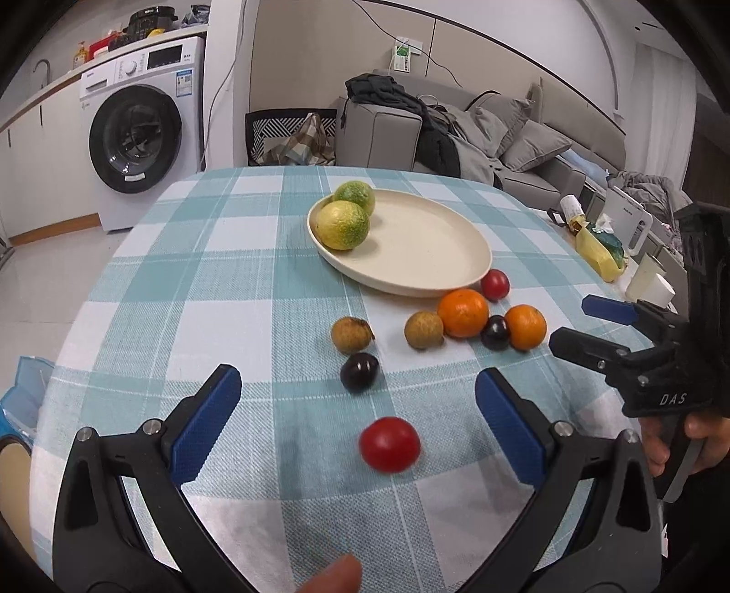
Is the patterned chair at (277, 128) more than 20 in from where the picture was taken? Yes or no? Yes.
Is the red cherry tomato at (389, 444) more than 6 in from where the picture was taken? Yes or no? No.
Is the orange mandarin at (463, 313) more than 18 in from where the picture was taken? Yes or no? No.
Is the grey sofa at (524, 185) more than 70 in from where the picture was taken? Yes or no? No.
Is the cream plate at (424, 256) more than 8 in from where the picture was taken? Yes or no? Yes.
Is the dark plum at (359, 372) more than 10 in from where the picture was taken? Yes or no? No.
